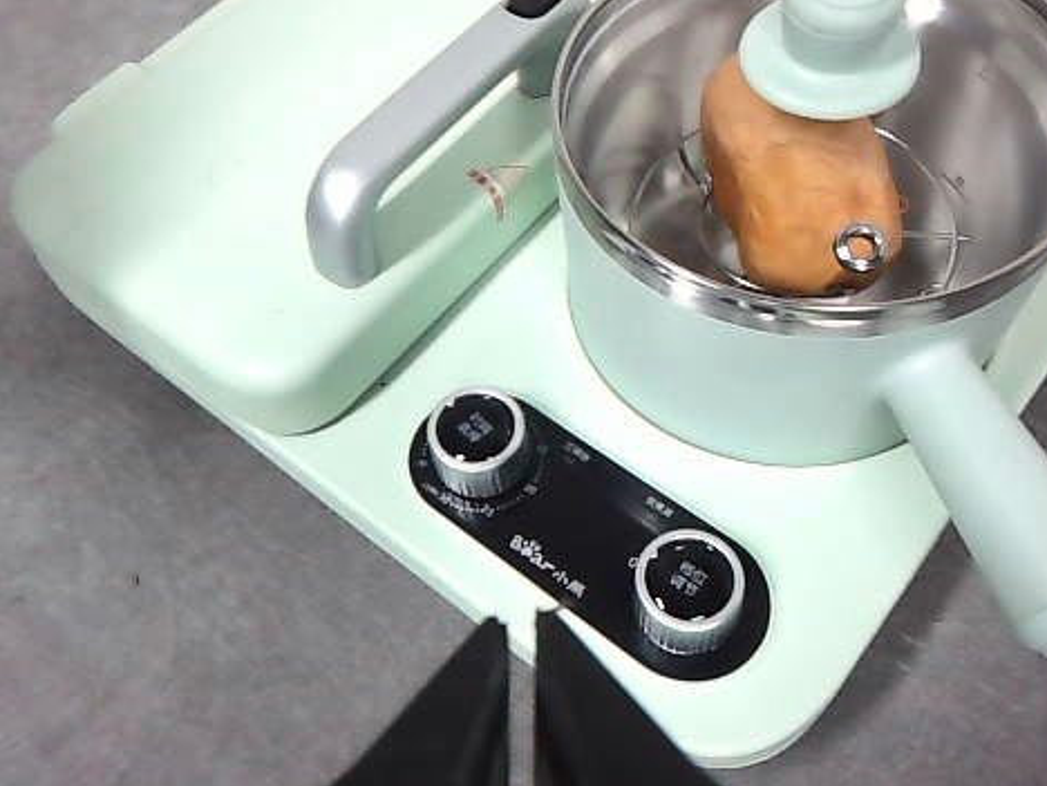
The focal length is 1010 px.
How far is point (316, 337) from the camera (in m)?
0.342
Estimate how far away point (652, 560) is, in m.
0.307
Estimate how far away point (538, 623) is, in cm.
11.6
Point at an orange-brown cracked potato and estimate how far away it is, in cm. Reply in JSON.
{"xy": [795, 175], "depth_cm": 29.8}
